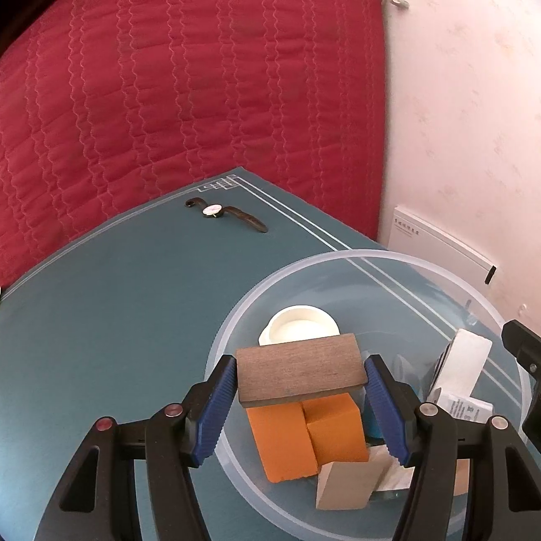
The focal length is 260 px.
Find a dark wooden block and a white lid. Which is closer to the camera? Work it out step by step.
Dark wooden block: at (300, 373), depth: about 10.9 cm
White lid: at (300, 329), depth: about 17.9 cm
Compare the depths: 10.9 < 17.9
Answer: dark wooden block
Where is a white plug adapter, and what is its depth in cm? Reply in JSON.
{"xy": [464, 364], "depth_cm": 14.8}
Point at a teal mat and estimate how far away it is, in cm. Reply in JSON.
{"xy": [94, 333], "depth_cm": 20.4}
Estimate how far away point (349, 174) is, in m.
0.663
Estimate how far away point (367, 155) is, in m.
0.658
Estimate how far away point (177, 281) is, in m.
0.254
